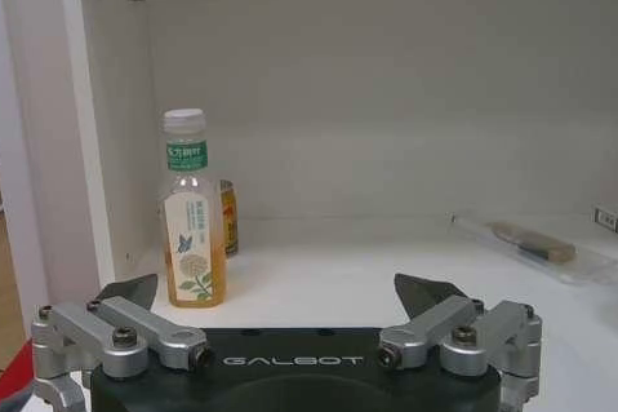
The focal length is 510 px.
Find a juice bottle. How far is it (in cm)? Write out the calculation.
Pixel: (190, 198)
Endpoints: (183, 110), (199, 306)
Size in the image = √((199 - 183)² + (306 - 110)²) = 197 px
Real size ≈ 20.2 cm
Distance from the camera = focal length · real size / size in the image = 510 · 20.2 / 197 = 52.3 cm
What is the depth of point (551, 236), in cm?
66.7
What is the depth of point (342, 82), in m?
0.72
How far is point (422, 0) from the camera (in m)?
0.69
